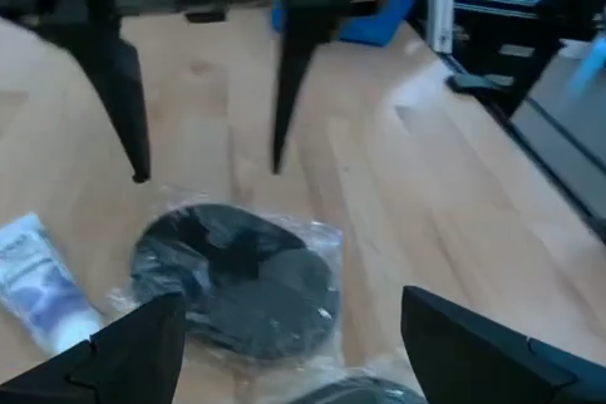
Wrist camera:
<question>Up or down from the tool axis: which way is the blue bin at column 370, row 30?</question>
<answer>Up.</answer>
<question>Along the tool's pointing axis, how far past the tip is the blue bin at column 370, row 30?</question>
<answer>38.1 cm.</answer>
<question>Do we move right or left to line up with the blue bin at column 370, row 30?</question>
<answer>Right.</answer>
